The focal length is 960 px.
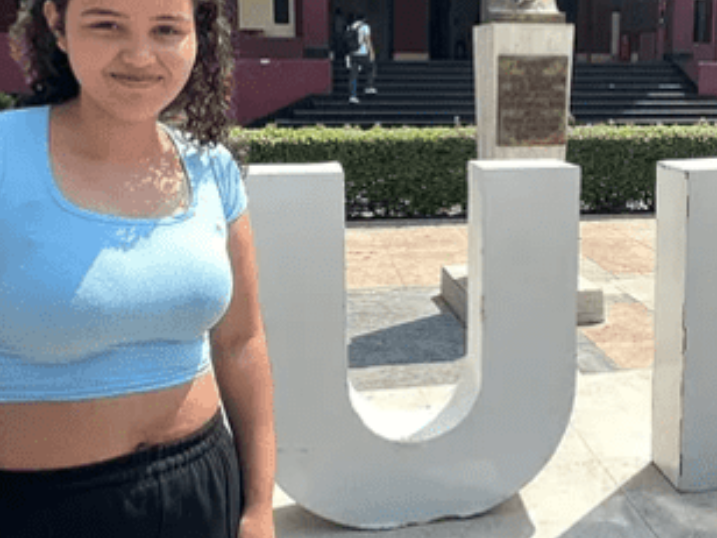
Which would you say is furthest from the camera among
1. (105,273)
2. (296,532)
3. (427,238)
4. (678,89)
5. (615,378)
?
(678,89)

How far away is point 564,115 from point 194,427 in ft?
19.0

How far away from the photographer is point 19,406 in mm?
1604

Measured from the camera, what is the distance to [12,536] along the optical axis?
5.33 ft

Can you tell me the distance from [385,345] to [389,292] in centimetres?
153

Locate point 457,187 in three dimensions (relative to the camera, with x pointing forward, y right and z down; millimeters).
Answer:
(11286, 1172, -959)

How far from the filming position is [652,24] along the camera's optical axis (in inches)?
735

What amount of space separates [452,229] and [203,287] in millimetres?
8919

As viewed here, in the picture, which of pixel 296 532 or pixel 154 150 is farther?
pixel 296 532

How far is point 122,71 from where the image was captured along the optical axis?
1.64 m

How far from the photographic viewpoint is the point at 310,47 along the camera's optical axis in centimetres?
1753

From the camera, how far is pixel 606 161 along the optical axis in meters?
11.4

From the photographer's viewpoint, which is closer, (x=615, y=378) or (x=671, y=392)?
(x=671, y=392)

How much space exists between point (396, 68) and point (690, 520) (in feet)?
52.4

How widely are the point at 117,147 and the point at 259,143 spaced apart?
9.70 m

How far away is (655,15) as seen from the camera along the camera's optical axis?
18.6 metres

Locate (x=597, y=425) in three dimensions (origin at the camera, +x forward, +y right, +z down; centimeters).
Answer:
(420, 106, 69)

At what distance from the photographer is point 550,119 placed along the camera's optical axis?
7.05m

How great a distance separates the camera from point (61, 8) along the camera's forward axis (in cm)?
168

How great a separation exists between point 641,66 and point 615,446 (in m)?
16.0

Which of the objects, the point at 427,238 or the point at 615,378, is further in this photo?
the point at 427,238

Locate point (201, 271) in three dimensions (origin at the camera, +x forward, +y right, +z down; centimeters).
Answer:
(169, -26, 0)

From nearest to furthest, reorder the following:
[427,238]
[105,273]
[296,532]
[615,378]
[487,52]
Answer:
1. [105,273]
2. [296,532]
3. [615,378]
4. [487,52]
5. [427,238]
